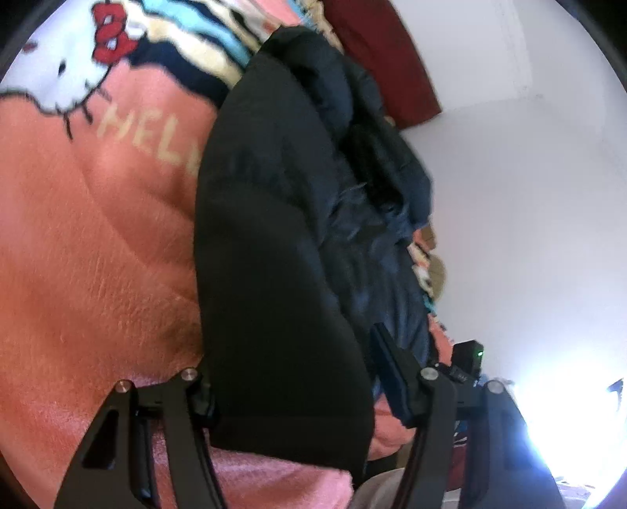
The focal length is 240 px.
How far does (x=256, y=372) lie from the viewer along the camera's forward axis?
0.075 meters

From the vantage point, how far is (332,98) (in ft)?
0.726

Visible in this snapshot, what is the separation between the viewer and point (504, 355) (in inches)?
29.70

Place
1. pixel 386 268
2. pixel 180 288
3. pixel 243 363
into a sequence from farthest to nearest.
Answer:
pixel 386 268 → pixel 180 288 → pixel 243 363

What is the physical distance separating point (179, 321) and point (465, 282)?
1.234 metres

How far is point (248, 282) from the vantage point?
8.5 centimetres

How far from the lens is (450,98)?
4.587ft

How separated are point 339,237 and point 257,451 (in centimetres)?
14.9

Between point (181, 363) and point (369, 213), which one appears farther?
point (369, 213)

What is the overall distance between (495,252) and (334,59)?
1.202 m

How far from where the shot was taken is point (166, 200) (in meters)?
0.102

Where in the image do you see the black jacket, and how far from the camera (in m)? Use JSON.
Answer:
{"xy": [274, 243], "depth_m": 0.092}

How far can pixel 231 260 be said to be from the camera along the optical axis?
0.089 metres

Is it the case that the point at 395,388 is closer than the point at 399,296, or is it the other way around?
the point at 395,388

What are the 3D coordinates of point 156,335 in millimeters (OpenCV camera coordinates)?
(-65, 30, 83)

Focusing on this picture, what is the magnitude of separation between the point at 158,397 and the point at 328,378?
0.061 m

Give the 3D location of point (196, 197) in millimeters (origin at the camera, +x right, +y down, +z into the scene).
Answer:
(-54, -32, 102)

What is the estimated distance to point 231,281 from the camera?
8.6cm
